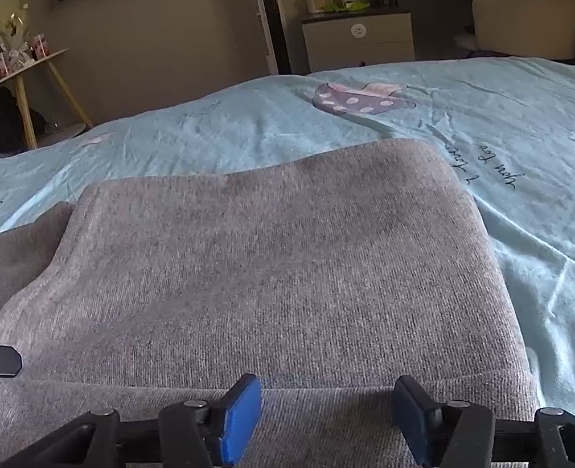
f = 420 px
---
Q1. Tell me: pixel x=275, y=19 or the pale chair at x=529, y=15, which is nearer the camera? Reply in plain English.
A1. That's the pale chair at x=529, y=15.

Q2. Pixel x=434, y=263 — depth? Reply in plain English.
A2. Around 17.4cm.

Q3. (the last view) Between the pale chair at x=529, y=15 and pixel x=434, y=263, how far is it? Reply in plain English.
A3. 137.3cm or so.

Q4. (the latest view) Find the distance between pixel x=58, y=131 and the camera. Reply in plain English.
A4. Its depth is about 192.2cm.

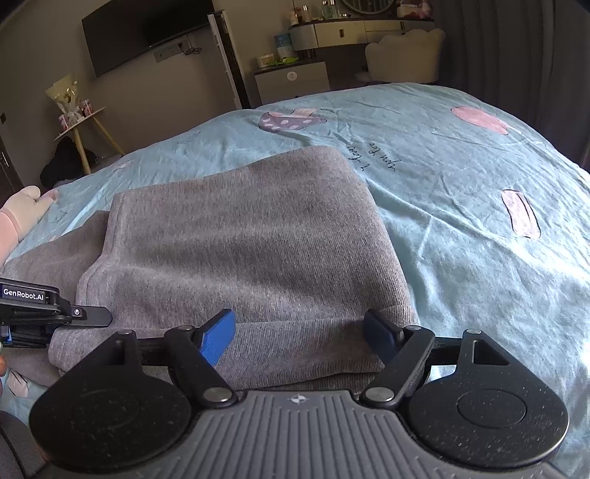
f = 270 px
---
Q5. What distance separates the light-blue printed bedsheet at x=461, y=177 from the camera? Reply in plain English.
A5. Looks like 26.4cm.

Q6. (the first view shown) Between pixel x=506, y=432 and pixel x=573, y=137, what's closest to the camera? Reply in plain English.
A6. Pixel x=506, y=432 is closer to the camera.

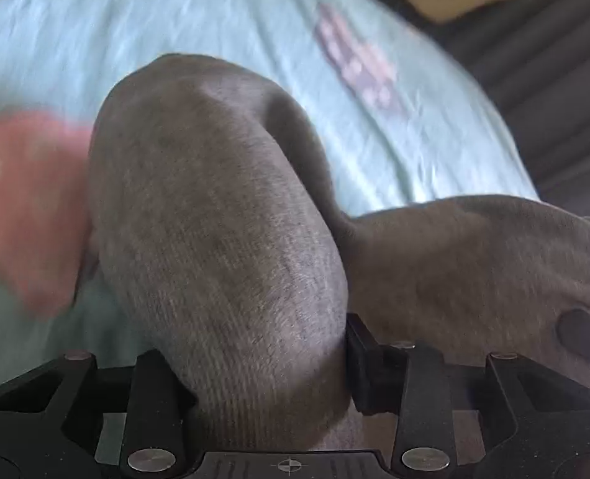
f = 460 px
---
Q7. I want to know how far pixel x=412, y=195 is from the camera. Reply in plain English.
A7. 39.5cm from the camera.

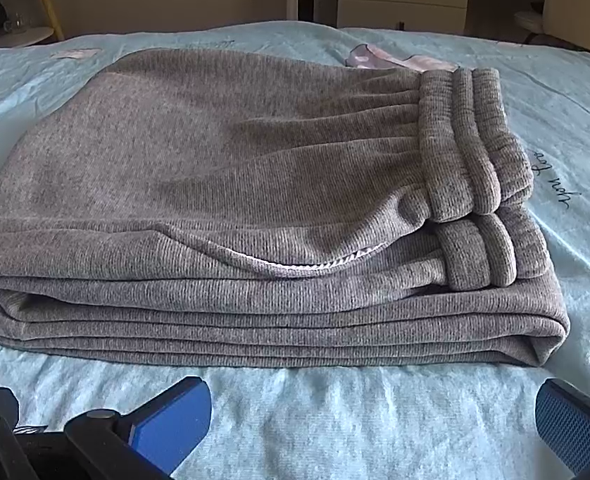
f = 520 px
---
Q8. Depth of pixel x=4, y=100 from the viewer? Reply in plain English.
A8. Roughly 52.2cm.

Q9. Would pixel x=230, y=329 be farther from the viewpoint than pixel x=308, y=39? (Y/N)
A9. N.

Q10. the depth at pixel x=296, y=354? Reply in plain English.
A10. About 22.8cm from the camera.

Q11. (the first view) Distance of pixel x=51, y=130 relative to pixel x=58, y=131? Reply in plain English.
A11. 6.1cm

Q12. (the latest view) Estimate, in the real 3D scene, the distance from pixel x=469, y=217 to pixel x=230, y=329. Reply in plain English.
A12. roughly 11.9cm

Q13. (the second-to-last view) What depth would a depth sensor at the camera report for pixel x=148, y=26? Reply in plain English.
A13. Roughly 25.9cm.

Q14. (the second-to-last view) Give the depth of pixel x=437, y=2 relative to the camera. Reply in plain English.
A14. That's 128.8cm.

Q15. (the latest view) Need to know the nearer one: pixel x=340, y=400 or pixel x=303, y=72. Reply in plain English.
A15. Pixel x=340, y=400 is the nearer one.

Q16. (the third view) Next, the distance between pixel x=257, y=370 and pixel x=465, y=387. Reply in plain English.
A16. ~4.5cm

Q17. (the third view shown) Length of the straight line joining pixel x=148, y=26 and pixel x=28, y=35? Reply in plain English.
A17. I'd say 8.2cm.

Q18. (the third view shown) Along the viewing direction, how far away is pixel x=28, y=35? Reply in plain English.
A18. Depth: 20.1cm.

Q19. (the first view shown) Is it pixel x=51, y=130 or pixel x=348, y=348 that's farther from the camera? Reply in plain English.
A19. Pixel x=51, y=130 lies farther out.

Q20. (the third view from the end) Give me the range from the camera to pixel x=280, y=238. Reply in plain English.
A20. 17.9cm.

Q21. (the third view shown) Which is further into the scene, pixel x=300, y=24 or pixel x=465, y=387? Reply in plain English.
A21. Pixel x=300, y=24 lies farther out.

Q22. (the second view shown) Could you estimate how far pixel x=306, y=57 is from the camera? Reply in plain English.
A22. Its depth is about 131.8cm.

